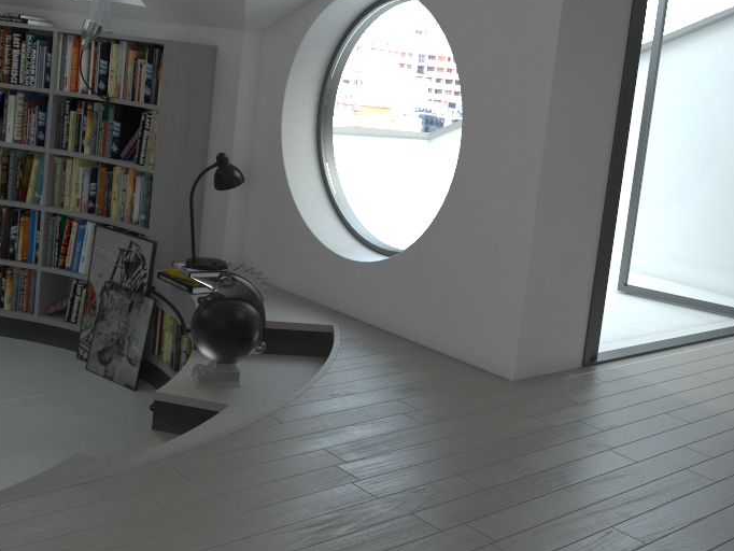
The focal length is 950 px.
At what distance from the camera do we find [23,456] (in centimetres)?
477

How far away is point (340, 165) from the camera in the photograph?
2385cm

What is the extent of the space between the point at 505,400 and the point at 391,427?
0.66 m

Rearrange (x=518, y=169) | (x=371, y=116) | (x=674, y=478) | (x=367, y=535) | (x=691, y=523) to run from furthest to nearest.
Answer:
(x=371, y=116), (x=518, y=169), (x=674, y=478), (x=691, y=523), (x=367, y=535)

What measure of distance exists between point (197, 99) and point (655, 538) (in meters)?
3.95

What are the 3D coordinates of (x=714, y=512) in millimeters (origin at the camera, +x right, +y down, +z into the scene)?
(1151, 787, 3159)

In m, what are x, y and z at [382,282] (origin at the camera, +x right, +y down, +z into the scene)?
(0.08, 0.03, 5.00)

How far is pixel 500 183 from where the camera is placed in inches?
171

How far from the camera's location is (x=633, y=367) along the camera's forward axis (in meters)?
4.77

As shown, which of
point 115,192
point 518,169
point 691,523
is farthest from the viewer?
point 115,192

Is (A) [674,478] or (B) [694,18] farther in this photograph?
(B) [694,18]

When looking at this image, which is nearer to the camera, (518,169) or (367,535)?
(367,535)

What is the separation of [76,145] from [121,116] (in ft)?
1.34

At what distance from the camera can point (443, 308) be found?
466 cm

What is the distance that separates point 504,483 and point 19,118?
14.6ft

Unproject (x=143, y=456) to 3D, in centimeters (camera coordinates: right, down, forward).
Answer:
(-81, 66, 362)

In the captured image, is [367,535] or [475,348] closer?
[367,535]

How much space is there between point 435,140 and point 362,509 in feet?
71.7

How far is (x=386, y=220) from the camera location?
24.1 metres

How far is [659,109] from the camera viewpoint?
87.4 feet

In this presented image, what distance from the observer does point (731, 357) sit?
5.15m

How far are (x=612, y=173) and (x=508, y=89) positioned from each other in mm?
688

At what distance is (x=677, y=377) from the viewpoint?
468cm
